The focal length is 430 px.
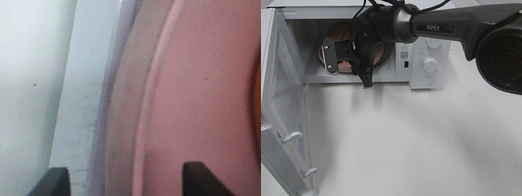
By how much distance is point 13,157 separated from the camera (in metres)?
0.188

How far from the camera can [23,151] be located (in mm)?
190

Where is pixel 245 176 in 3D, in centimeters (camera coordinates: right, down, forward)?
(5.1, 3.5, 19.9)

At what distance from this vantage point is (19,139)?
18.8cm

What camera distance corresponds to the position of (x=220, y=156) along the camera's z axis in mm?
188

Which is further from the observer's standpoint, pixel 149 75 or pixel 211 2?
pixel 211 2

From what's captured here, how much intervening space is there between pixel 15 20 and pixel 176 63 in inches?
2.69

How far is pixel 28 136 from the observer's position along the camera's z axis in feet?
0.622

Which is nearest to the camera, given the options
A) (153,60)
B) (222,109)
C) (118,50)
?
(153,60)

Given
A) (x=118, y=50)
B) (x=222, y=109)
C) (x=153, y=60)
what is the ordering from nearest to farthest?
(x=153, y=60), (x=118, y=50), (x=222, y=109)

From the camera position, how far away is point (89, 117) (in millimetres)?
156

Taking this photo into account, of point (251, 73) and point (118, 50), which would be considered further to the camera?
point (251, 73)

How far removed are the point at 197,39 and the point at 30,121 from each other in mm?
80

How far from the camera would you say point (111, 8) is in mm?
148

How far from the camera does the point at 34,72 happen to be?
0.186 meters

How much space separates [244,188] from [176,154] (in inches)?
1.88

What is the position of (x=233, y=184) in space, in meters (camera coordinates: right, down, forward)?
(0.045, 0.038, 0.195)

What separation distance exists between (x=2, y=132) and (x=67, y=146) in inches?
1.37

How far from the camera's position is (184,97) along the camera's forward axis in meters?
0.170

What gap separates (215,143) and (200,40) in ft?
0.148

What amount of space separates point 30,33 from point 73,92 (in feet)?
0.122

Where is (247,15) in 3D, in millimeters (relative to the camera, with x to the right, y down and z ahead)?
(48, -34, 180)

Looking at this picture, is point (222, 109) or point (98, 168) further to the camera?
point (222, 109)
